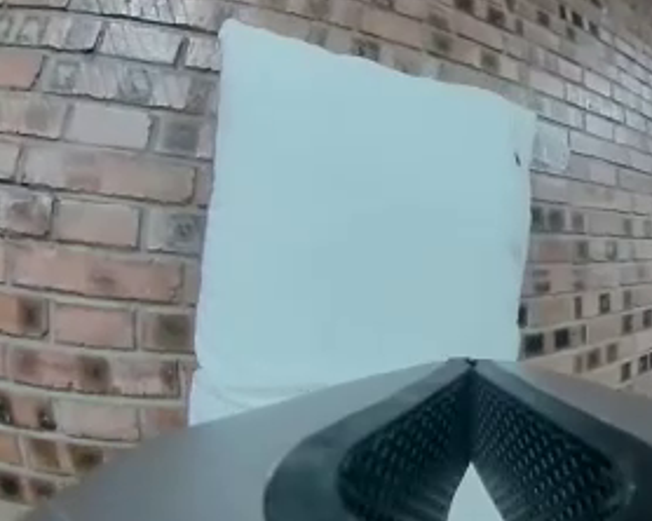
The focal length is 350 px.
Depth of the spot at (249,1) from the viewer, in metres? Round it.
In this image, the depth of the spot at (249,1) is roughly 0.46 meters.
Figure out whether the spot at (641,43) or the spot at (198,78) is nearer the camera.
Comparing the spot at (198,78) with the spot at (641,43), the nearer to the camera is the spot at (198,78).
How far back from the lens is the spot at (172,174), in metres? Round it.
The spot at (172,174) is at a depth of 0.46 meters.
